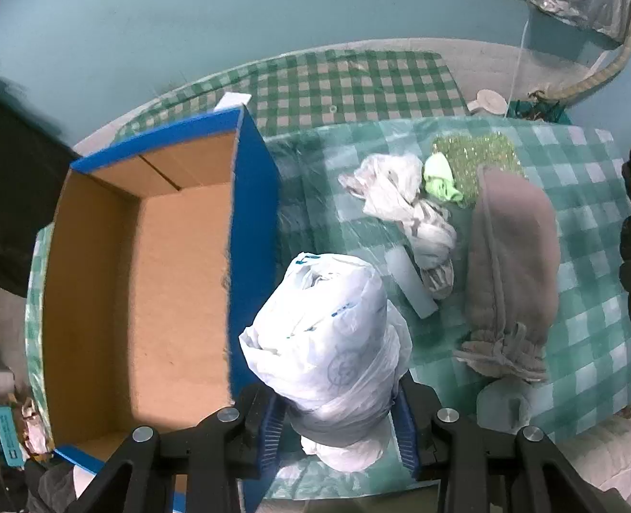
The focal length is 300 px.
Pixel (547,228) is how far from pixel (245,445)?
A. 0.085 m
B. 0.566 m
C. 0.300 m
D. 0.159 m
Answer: C
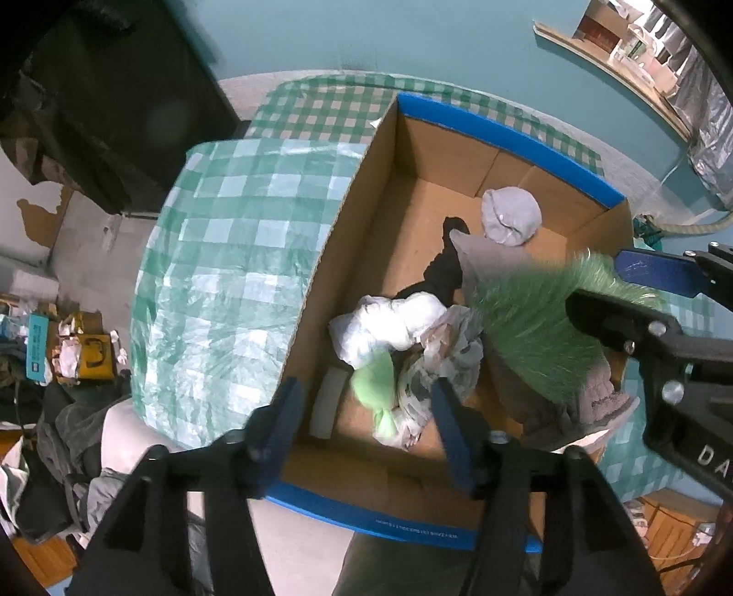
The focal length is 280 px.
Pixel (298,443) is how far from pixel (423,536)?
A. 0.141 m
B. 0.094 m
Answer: A
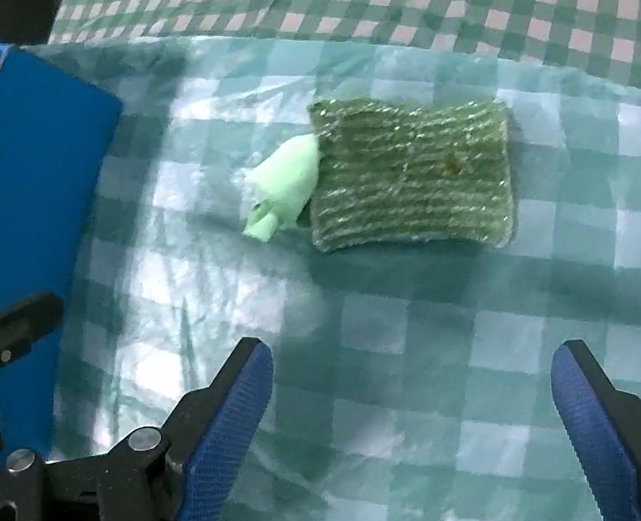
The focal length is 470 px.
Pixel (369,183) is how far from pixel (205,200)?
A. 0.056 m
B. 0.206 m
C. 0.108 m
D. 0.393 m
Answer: C
